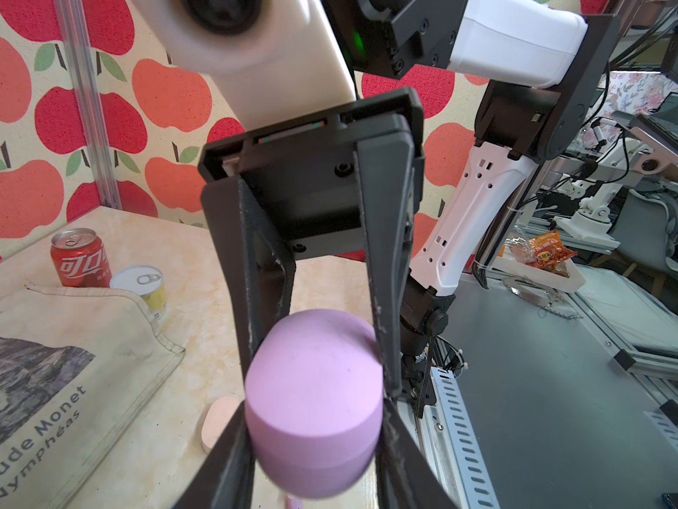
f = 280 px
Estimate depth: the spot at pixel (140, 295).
40.8cm from the camera.
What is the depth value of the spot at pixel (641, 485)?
The camera is 43.8cm from the spot at pixel (641, 485).
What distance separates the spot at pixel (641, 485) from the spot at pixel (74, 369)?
Approximately 74.3cm.
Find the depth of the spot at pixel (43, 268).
Estimated at 48.6cm.
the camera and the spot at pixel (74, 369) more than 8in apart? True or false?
True.
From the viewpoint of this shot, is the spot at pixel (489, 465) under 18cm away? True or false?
False.
